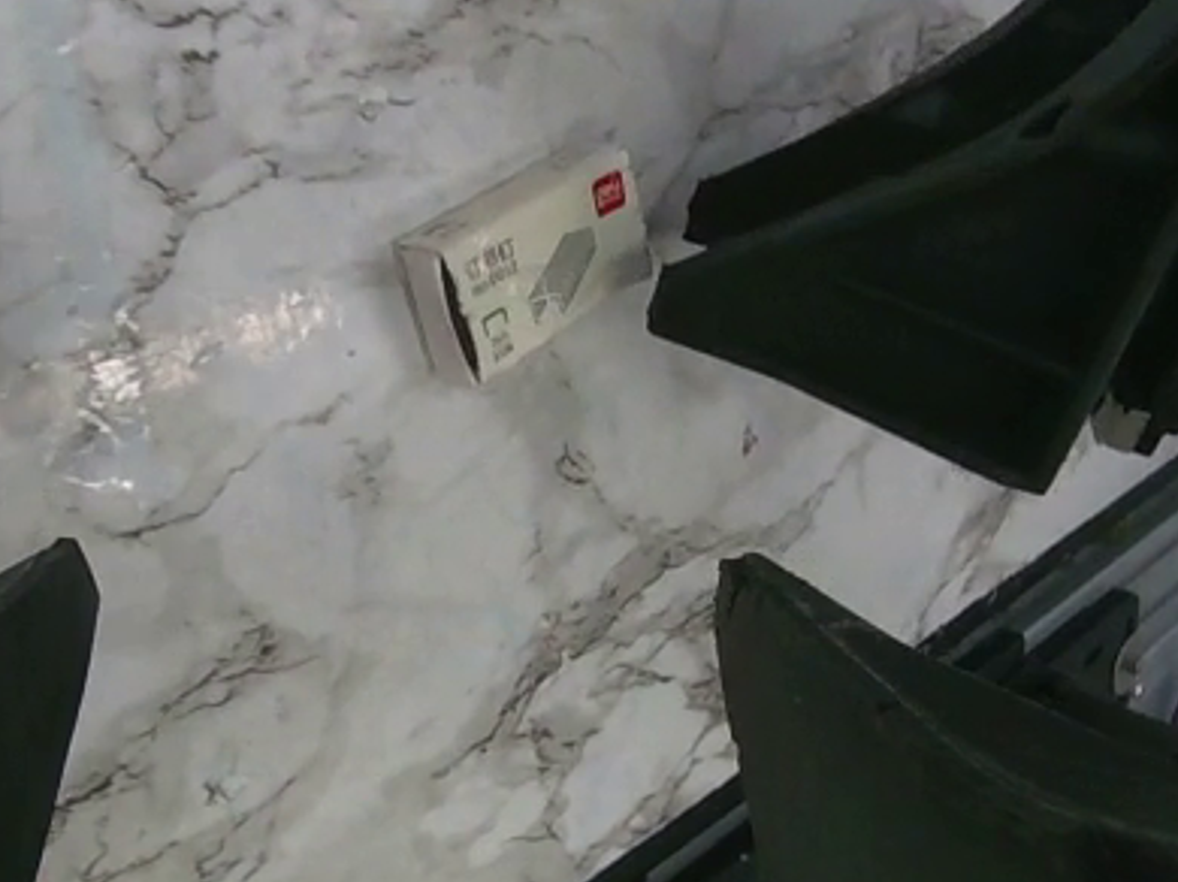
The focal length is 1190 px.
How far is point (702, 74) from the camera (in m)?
0.286
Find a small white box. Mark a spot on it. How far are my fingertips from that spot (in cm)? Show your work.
Where the fingertips would meet: at (398, 577), depth ≈ 14.9 cm
Small white box: at (505, 270), depth ≈ 23.9 cm
Ahead = object depth − fingertip depth = 23.9 − 14.9 = 9.0 cm
Right of the fingertips ≈ 1.8 cm
Down from the fingertips ≈ -5.1 cm
Straight-line distance = √(ahead² + right² + down²) = √(9.0² + 1.8² + (-5.1)²) = 10.5 cm
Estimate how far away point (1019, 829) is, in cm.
7.0
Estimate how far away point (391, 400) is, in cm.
24.7
